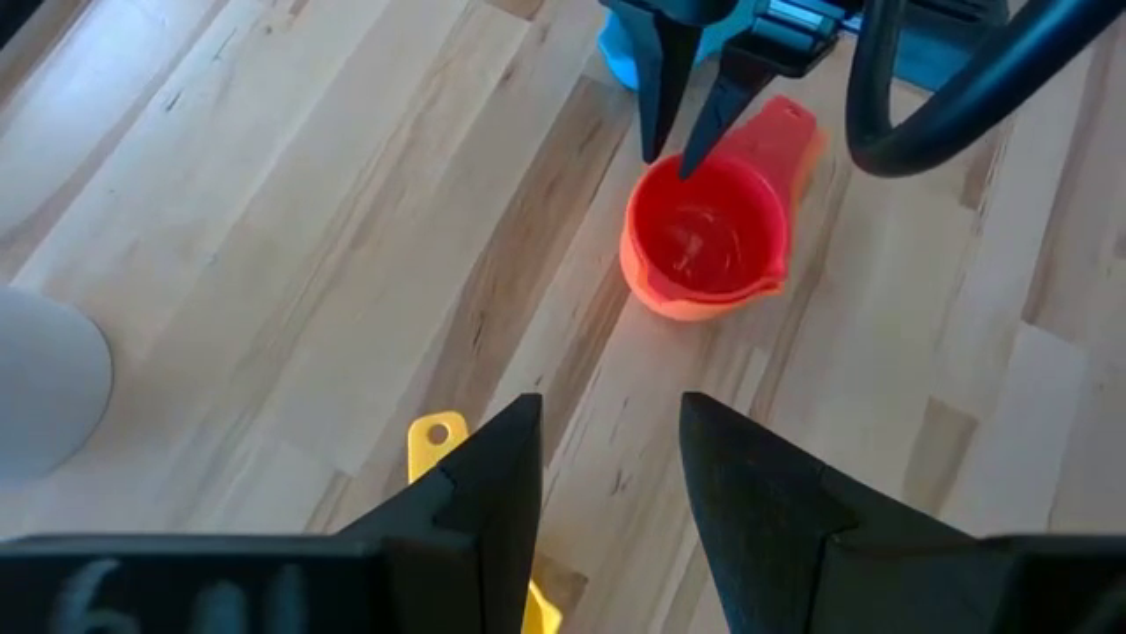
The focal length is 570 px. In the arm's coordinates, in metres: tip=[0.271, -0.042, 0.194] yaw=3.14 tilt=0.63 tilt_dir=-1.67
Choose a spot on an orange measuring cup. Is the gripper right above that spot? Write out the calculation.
Orange measuring cup: pixel (706, 235)
Spot straight below the gripper: (560, 464)
Offset right in the picture ≈ 0.084 m
Offset up in the picture ≈ 0.127 m
Picture right, in the arm's axes = (cos(yaw), sin(yaw)) = (cos(3.14), sin(3.14)) = (-1.000, 0.002)
Picture up, in the arm's axes = (-sin(yaw), cos(yaw)) = (-0.002, -1.000)
Move = offset right × picture right + offset up × picture up = 0.084 × (-1.000, 0.002) + 0.127 × (-0.002, -1.000) = (-0.084, -0.127) m
Goal = tip + move = (0.271, -0.042) + (-0.084, -0.127) = (0.187, -0.169) m
Distance to move = √((-0.084)² + (-0.127)²) = 0.152 m
Lined up (within 0.02 m)? 0.152 ≥ 0.02, so no
